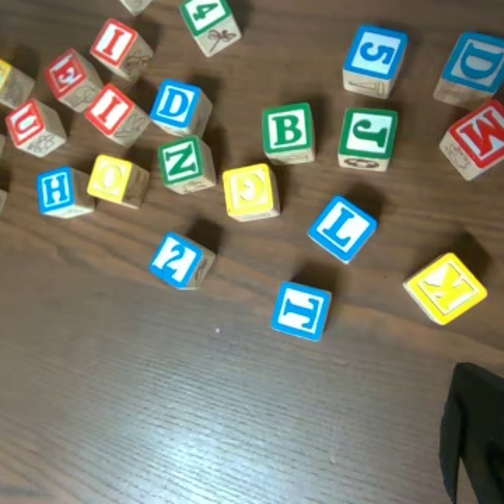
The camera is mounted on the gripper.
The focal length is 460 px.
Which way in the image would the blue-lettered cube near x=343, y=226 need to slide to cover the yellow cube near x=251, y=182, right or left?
Left.
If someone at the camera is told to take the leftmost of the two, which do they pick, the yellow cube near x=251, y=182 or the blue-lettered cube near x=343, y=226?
The yellow cube.
